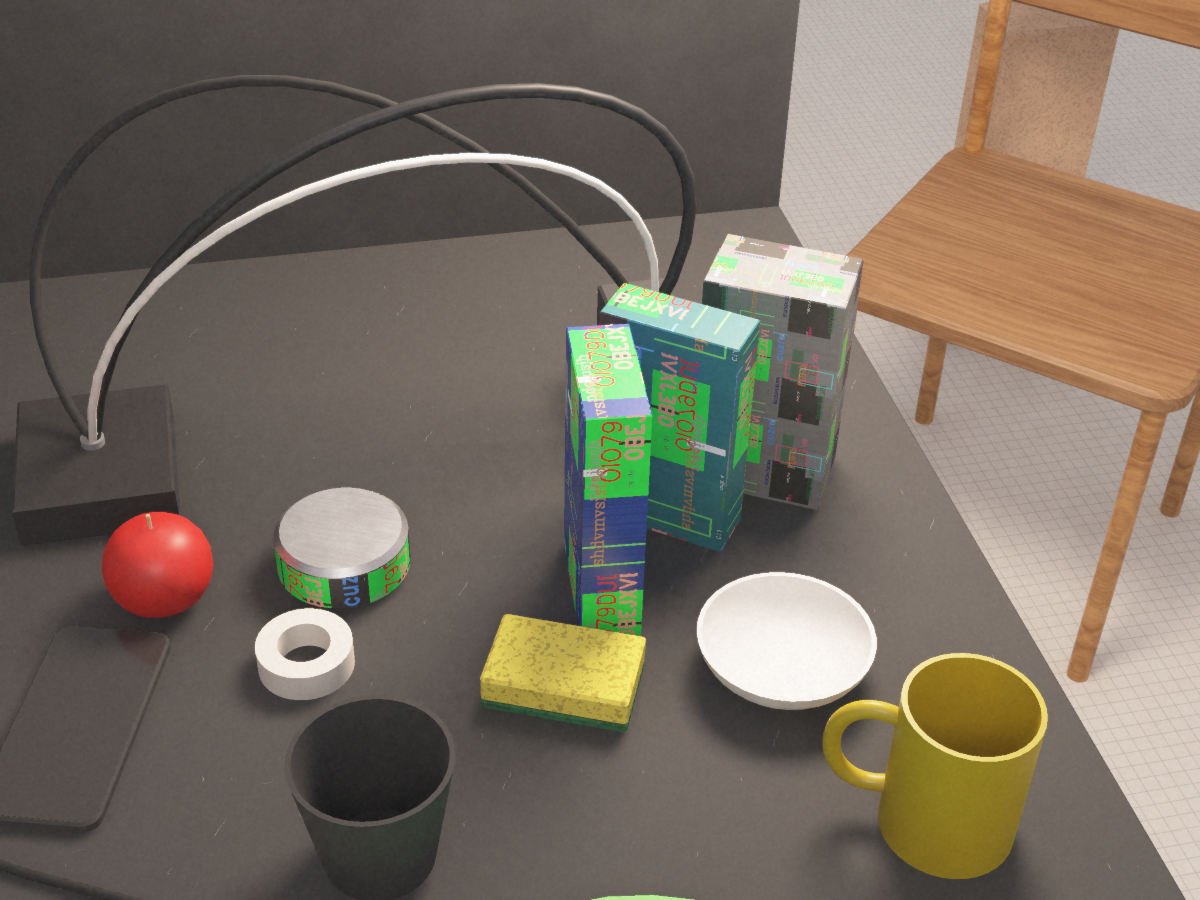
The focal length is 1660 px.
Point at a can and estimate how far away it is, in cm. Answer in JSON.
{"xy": [342, 548], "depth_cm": 103.3}
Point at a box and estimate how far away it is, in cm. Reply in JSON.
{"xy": [606, 476], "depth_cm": 94.2}
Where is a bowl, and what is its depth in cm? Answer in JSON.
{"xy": [786, 640], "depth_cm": 102.3}
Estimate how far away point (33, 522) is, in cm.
106.8
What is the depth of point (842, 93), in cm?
334.2
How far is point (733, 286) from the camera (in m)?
1.035
